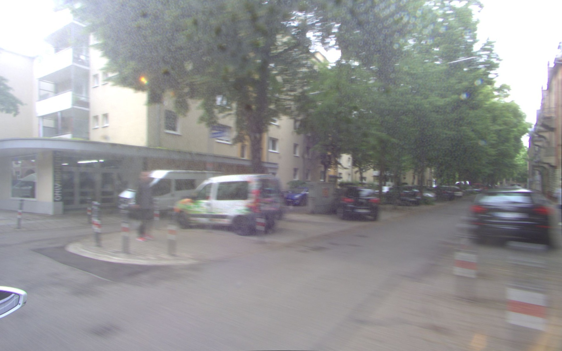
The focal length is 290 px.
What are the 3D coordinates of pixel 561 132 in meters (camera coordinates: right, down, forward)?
(24.04, -4.01, 24.63)

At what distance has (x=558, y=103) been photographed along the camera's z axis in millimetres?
25478

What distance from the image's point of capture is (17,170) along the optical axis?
16467mm

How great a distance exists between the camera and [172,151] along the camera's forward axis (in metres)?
16.9

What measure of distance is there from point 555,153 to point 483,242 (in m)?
26.2

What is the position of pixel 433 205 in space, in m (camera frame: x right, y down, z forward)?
(11.73, 1.84, 22.09)

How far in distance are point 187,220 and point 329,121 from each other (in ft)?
32.2

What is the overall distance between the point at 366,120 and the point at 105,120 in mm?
17082

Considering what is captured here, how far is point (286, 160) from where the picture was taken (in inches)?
1243

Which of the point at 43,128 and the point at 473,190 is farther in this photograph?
the point at 473,190

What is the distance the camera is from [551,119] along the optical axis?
2615 cm

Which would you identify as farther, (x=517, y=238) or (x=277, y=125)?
(x=277, y=125)

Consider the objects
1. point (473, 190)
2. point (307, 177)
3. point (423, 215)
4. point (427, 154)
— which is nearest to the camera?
point (423, 215)

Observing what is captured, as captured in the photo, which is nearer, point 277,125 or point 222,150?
point 222,150

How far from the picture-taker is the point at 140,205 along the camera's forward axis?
7.55 m

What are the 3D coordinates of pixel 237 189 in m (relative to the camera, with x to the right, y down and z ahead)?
(-1.48, 0.28, 9.68)

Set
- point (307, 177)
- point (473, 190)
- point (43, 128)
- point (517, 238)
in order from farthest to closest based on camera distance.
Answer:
point (473, 190)
point (307, 177)
point (43, 128)
point (517, 238)

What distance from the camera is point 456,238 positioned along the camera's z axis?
9056mm

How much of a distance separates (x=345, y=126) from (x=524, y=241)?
1202cm

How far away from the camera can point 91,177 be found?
927 inches

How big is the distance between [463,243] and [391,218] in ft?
16.6

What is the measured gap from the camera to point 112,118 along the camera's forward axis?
1892cm

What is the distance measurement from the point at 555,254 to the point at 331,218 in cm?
737
